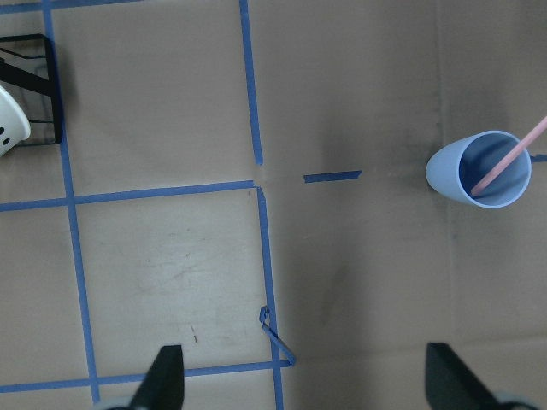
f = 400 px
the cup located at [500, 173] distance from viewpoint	437 millimeters
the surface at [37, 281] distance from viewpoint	502 millimeters
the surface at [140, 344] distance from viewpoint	511 millimeters
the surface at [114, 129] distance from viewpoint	489 millimeters
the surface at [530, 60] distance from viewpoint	492 millimeters
